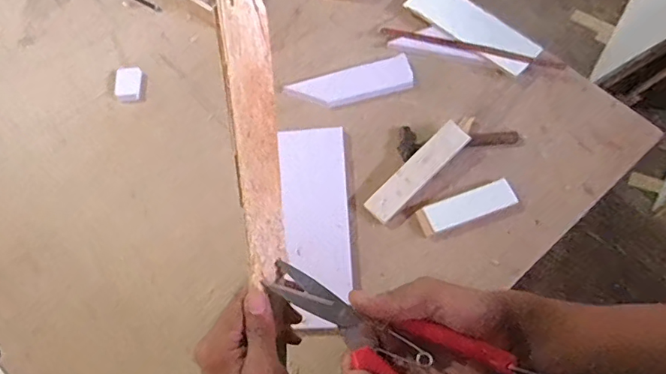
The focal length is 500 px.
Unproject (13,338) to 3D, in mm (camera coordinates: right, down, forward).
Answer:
(-514, 242, 727)

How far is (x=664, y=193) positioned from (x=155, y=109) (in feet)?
4.706

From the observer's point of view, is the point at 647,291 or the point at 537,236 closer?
the point at 537,236

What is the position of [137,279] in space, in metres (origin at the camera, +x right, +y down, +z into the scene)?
(-0.319, 0.152, 0.767)

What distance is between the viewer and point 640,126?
0.849 m

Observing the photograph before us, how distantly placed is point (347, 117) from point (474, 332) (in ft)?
1.864

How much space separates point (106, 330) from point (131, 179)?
10.24 inches

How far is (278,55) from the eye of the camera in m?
0.931

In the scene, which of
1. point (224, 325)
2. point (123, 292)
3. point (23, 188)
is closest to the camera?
point (224, 325)

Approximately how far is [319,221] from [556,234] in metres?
0.356

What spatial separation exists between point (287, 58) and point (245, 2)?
62.0 cm

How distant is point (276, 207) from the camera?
376 millimetres

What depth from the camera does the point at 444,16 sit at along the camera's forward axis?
91.7 centimetres

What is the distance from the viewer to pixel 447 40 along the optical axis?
901 mm

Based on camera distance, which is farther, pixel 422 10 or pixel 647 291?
pixel 647 291

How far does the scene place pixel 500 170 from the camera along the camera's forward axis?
0.823 meters

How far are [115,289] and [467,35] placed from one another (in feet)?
2.371

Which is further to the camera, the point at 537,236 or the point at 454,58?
the point at 454,58

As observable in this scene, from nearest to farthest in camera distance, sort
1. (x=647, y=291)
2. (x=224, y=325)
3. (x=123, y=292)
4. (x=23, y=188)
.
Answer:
(x=224, y=325) < (x=123, y=292) < (x=23, y=188) < (x=647, y=291)

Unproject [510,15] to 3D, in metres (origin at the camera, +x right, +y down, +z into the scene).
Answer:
(0.647, -0.627, 1.991)

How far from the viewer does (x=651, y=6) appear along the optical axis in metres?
1.658

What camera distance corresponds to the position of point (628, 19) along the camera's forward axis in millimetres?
1716

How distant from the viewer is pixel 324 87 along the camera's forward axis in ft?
2.906
